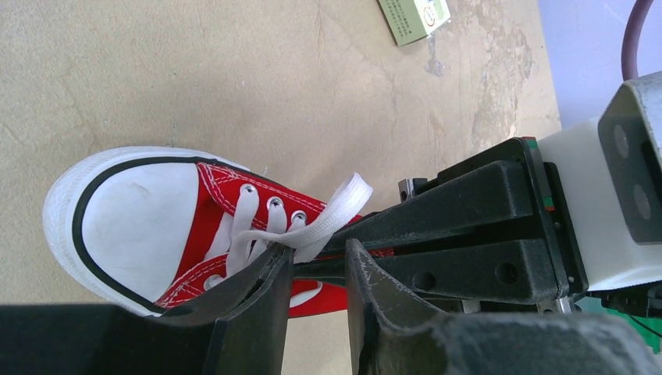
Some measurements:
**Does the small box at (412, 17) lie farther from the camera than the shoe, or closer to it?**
farther

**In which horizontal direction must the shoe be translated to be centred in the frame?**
right

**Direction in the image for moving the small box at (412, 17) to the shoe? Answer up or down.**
down

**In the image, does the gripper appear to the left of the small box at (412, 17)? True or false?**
true

